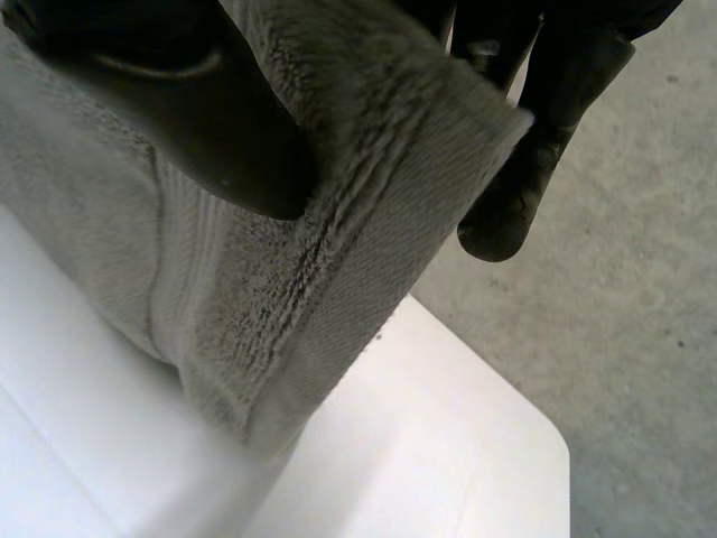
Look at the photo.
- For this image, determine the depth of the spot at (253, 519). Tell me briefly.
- From the viewpoint of this photo, the spot at (253, 519) is 37.7 cm away.
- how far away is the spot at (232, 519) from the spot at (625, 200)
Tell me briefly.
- Measured point to point, the spot at (625, 200) and the spot at (232, 519) are 58.7 cm apart.
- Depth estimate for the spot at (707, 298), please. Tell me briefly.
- The spot at (707, 298) has a depth from the camera of 56.0 cm.
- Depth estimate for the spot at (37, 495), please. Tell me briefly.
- Measured from the camera, the spot at (37, 495) is 32.4 cm away.
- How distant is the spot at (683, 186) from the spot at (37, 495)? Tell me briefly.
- The spot at (683, 186) lies at a distance from the spot at (37, 495) of about 73.5 cm.
